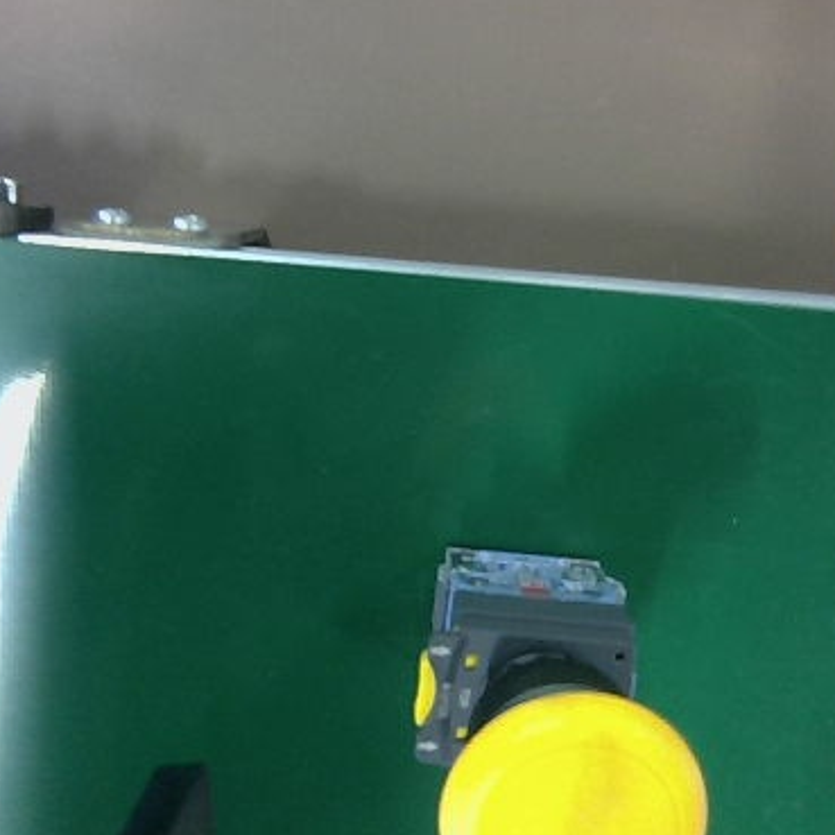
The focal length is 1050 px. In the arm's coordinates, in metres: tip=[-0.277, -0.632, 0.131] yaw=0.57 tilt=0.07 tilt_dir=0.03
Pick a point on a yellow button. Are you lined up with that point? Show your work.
Yellow button: pixel (426, 689)
Spot straight below the gripper: (522, 785)
Error right in the picture ≈ -0.013 m
Error up in the picture ≈ 0.000 m
Picture right, in the arm's axes = (cos(yaw), sin(yaw)) = (cos(0.57), sin(0.57)) = (0.842, 0.540)
Picture up, in the arm's axes = (-sin(yaw), cos(yaw)) = (-0.540, 0.842)
Move = error right * picture right + error up * picture up = -0.013 * (0.842, 0.540) + 0.000 * (-0.540, 0.842) = (-0.011, -0.007) m
New position = tip + move = (-0.277, -0.632) + (-0.011, -0.007) = (-0.288, -0.639) m
Distance to move = sqrt((-0.011)^2 + (-0.007)^2) = 0.013 m
Lined up (within 0.02 m)? 0.013 < 0.02, so yes
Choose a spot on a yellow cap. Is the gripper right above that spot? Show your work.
Yellow cap: pixel (573, 806)
Spot straight below the gripper: (522, 785)
Error right in the picture ≈ 0.007 m
Error up in the picture ≈ 0.002 m
Picture right, in the arm's axes = (cos(yaw), sin(yaw)) = (cos(0.57), sin(0.57)) = (0.842, 0.540)
Picture up, in the arm's axes = (-sin(yaw), cos(yaw)) = (-0.540, 0.842)
Move = error right * picture right + error up * picture up = 0.007 * (0.842, 0.540) + 0.002 * (-0.540, 0.842) = (0.005, 0.005) m
New position = tip + move = (-0.277, -0.632) + (0.005, 0.005) = (-0.272, -0.627) m
Distance to move = sqrt(0.005^2 + 0.005^2) = 0.007 m
Lined up (within 0.02 m)? 0.007 < 0.02, so yes
